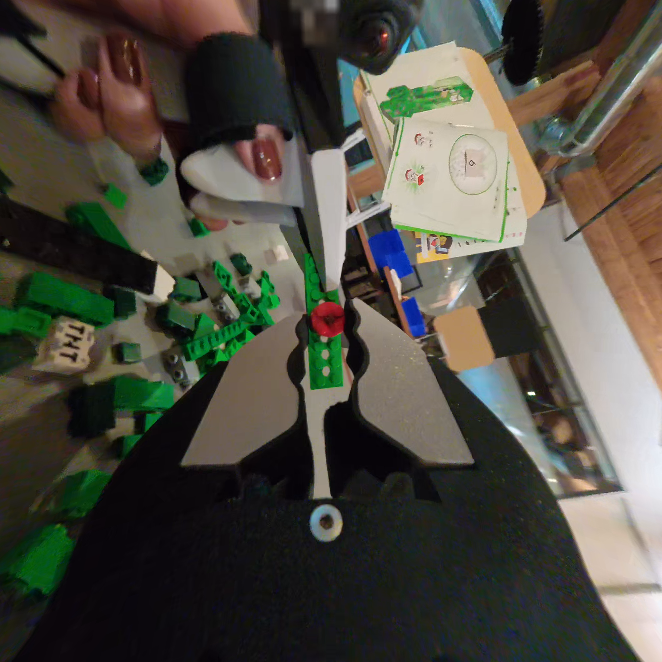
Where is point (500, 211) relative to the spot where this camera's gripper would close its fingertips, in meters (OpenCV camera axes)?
(0.258, -0.171, 0.275)

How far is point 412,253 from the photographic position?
156.21 inches

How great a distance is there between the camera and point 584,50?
2.181 metres

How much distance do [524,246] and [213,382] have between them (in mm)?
4291

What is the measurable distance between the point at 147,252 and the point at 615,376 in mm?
4414

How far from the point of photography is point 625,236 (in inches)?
121.61

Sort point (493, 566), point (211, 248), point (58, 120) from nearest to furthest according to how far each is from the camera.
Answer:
point (493, 566) → point (58, 120) → point (211, 248)

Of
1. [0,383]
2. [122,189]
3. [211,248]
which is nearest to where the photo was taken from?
[0,383]

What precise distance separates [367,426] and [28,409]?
0.099m

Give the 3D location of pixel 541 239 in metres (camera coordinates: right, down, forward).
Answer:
(2.573, -1.115, 3.395)

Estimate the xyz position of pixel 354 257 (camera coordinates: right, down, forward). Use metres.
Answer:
(0.157, -0.480, 1.819)

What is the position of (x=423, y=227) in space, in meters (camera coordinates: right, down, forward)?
(0.133, -0.149, 0.399)

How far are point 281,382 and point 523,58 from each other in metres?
2.420

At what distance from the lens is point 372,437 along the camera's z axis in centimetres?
6.9

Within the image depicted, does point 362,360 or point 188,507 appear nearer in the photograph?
point 188,507

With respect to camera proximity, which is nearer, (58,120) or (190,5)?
(190,5)

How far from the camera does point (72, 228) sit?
0.330 feet

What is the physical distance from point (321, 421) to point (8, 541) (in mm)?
229

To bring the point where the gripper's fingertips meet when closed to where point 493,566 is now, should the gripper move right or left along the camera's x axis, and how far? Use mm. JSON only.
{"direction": "right", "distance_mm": 27}

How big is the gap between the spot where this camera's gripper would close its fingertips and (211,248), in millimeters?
110

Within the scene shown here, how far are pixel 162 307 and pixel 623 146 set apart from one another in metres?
4.530

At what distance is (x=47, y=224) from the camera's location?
9.4cm

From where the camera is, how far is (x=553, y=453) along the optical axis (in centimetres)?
325.3

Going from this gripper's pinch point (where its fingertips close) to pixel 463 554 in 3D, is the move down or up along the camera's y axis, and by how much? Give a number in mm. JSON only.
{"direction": "down", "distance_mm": 46}

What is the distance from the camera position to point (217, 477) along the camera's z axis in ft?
0.199

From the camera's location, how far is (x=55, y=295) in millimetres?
90
